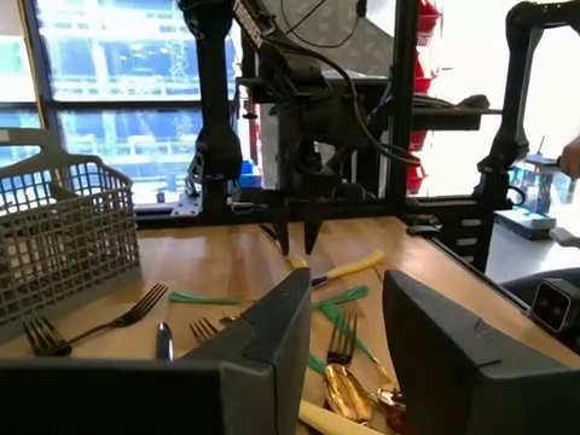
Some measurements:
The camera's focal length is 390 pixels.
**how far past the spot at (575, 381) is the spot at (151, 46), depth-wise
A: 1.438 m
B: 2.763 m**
B

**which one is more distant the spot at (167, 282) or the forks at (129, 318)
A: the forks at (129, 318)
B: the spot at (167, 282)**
B

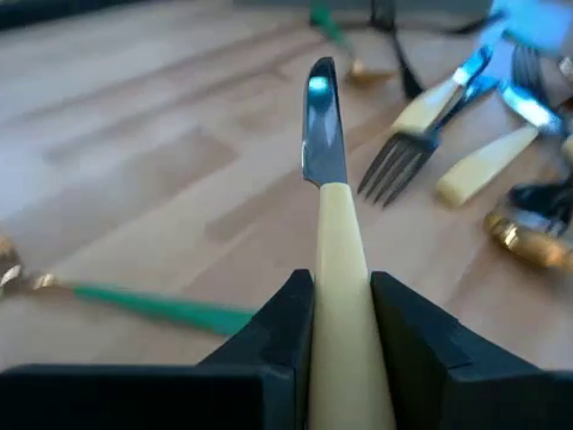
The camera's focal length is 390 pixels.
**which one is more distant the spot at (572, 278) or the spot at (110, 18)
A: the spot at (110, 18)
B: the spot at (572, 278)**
A

